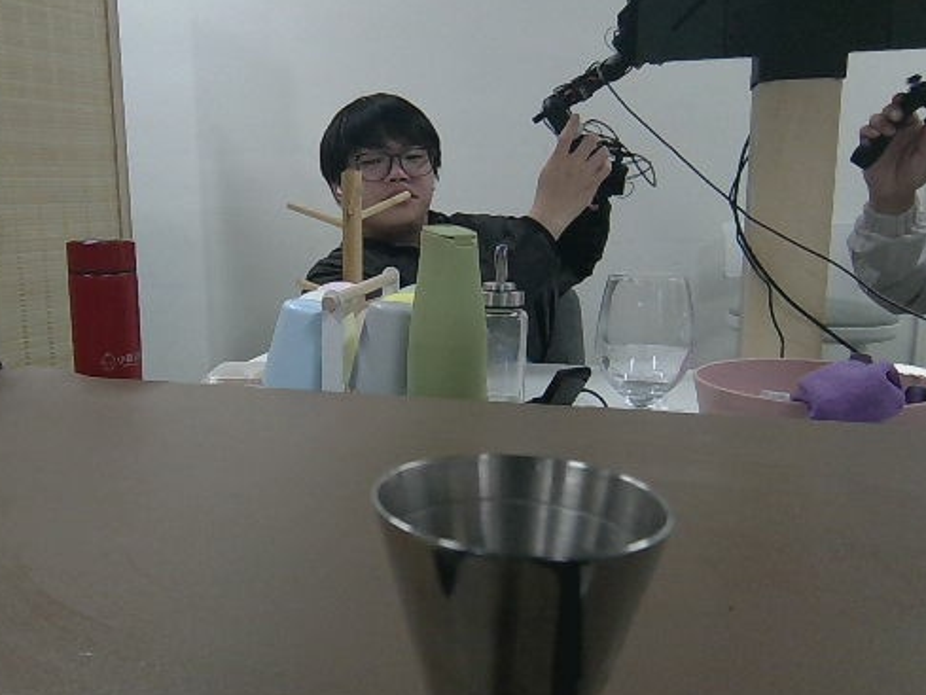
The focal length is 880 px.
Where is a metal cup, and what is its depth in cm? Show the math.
Position in the image: (497, 644)
Opposite edges: (419, 652), (642, 590)
Size in the image = sqrt((642 - 419)^2 + (652 - 590)^2) = 231 px
True size: about 3.6 cm
Distance = focal length * true size / size in the image = 880 * 3.6 / 231 = 13.7 cm
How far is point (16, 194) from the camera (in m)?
1.691
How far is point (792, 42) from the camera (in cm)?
109.8
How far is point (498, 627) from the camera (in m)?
0.127
